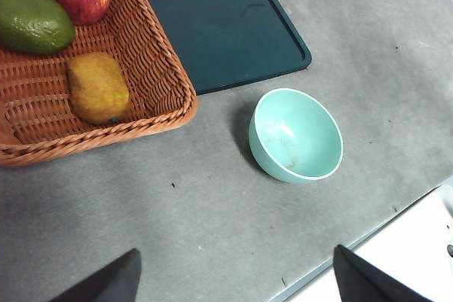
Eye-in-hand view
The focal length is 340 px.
<question>Along the hand's up/down axis, how far is the green fruit from the gripper's pointing line?</question>
<answer>In the gripper's frame, the green fruit sits relative to its pointing line, up or down, at 3.5 inches up.</answer>
<question>Along the hand's up/down axis, how far is the yellowish fruit from the gripper's pointing line?</question>
<answer>In the gripper's frame, the yellowish fruit sits relative to its pointing line, up or down, at 1.4 inches up.</answer>
<question>Along the hand's up/down axis, how far is the brown wicker basket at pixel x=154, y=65 from the gripper's pointing line?</question>
<answer>In the gripper's frame, the brown wicker basket sits relative to its pointing line, up or down, at 2.1 inches up.</answer>
<question>Left or right: where is the brown wicker basket relative to the jaws?</question>
<answer>To reach the brown wicker basket, the hand has to go left.</answer>
